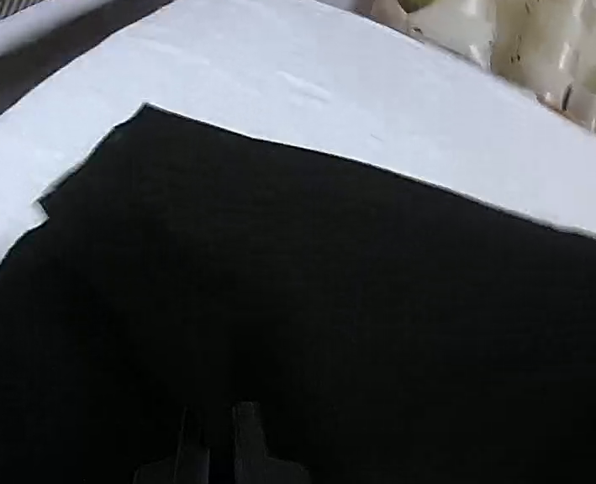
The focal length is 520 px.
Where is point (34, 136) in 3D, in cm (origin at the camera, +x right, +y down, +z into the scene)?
(-10.8, -4.6, 19.2)

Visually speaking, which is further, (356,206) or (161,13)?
(161,13)

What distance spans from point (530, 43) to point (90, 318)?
55.6 cm

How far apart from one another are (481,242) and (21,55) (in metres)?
0.342

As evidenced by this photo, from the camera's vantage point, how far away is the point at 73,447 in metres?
0.107

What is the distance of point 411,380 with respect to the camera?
15.2cm

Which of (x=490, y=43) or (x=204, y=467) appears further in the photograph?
(x=490, y=43)

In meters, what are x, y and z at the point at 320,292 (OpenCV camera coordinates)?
(0.007, 0.016, 0.166)

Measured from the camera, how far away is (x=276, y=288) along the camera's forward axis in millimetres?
161

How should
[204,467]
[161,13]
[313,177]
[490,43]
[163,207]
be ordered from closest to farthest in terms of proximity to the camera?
[204,467]
[163,207]
[313,177]
[161,13]
[490,43]

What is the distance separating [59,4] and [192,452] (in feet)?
1.262

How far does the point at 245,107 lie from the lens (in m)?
0.258

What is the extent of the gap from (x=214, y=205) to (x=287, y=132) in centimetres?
8.2

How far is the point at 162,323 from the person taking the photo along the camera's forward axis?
0.459 ft

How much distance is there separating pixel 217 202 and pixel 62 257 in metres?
0.061

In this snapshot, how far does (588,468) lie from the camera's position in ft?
0.477

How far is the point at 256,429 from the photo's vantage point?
9.9cm

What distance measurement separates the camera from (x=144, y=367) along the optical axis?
0.128 m

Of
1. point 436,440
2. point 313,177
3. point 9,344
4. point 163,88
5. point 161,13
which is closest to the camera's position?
point 9,344

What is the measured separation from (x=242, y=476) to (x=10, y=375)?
0.071 m

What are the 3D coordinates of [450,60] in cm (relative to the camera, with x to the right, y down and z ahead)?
(14.9, -17.3, 45.8)

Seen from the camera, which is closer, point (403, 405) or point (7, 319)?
point (7, 319)

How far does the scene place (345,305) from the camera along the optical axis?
0.166 m
